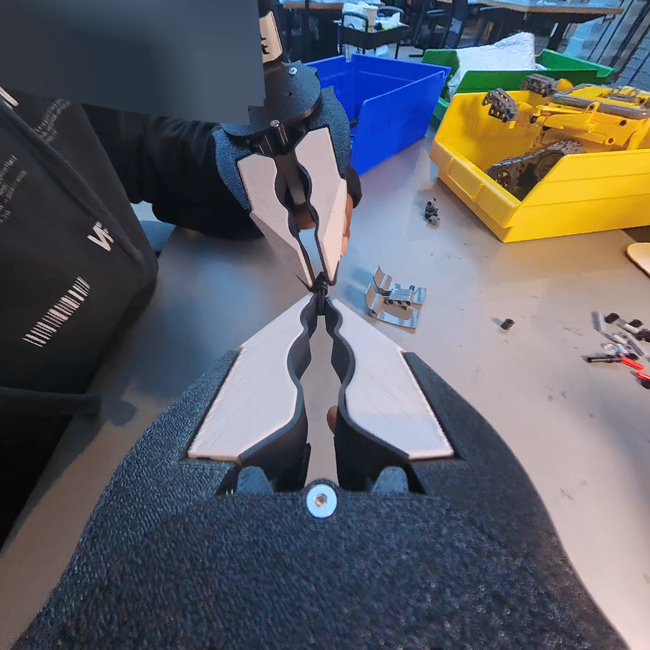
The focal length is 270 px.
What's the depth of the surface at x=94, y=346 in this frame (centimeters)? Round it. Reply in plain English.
The camera sees the surface at x=94, y=346 at a depth of 21 centimeters.
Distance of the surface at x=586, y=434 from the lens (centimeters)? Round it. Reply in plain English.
The depth of the surface at x=586, y=434 is 19 centimeters.
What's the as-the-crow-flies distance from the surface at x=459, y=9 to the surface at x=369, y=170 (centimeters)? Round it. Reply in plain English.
A straight line from the surface at x=459, y=9 to the surface at x=369, y=170 would be 344 centimeters long.
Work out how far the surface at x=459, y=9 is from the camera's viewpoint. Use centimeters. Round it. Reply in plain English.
Seen from the camera, the surface at x=459, y=9 lies at a depth of 245 centimeters.
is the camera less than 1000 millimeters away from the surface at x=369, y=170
yes
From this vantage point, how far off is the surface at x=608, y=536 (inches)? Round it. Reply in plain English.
From the viewpoint of this photo, the surface at x=608, y=536 is 6 inches away.
